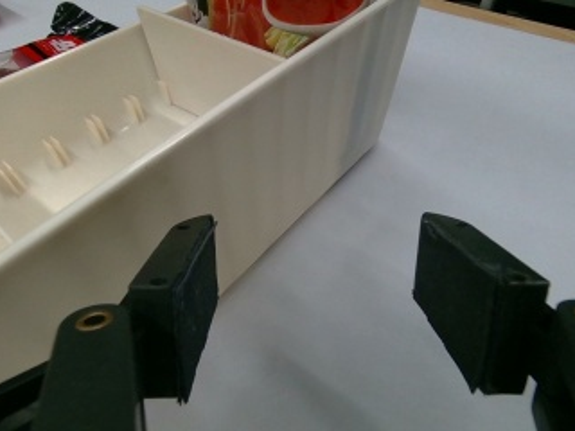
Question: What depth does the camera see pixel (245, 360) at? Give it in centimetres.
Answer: It's roughly 14.6cm from the lens.

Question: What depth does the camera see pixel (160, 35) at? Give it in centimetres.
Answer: It's roughly 20.8cm from the lens.

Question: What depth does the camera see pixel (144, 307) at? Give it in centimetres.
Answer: It's roughly 6.4cm from the lens.

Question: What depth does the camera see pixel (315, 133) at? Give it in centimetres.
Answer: It's roughly 14.5cm from the lens.

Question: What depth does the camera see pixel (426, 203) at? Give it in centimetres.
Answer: It's roughly 19.6cm from the lens.

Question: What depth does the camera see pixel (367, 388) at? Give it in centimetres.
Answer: It's roughly 14.0cm from the lens.

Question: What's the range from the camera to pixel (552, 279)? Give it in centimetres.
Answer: 16.8cm or so.

